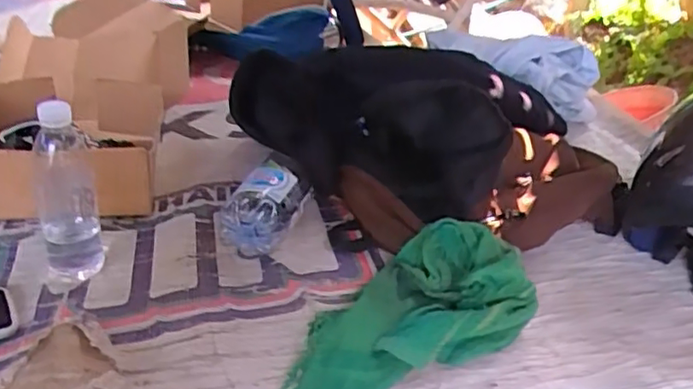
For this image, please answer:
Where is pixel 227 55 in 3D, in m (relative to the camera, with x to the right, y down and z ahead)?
(-0.270, -0.315, 1.409)

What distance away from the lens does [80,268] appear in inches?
29.88

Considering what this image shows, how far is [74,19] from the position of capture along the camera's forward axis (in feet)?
4.629

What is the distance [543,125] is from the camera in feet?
3.245

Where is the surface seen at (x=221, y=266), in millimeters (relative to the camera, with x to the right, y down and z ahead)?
(-156, 90, 776)

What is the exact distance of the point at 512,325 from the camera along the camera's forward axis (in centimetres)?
64.6

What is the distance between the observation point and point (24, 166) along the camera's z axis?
30.58 inches

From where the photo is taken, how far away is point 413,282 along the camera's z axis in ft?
2.307

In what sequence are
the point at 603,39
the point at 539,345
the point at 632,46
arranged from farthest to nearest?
the point at 603,39
the point at 632,46
the point at 539,345

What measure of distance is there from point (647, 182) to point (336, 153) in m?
0.401

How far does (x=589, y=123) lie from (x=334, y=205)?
0.650 meters

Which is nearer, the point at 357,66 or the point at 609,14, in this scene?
the point at 357,66

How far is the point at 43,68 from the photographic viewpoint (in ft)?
3.807

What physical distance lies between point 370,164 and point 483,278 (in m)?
0.262

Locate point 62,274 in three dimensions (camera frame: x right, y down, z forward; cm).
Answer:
(-33.5, 9.4, 73.3)

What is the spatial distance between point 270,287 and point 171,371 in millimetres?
155

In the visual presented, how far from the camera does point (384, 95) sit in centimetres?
90.4

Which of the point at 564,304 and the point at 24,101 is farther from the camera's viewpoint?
the point at 24,101

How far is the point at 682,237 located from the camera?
0.819 m

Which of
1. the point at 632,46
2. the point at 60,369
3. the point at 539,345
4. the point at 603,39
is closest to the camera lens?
the point at 60,369

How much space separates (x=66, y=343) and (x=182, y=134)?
1.743 ft

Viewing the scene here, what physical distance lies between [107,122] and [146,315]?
20.19 inches

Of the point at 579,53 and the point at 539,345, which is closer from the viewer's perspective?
the point at 539,345
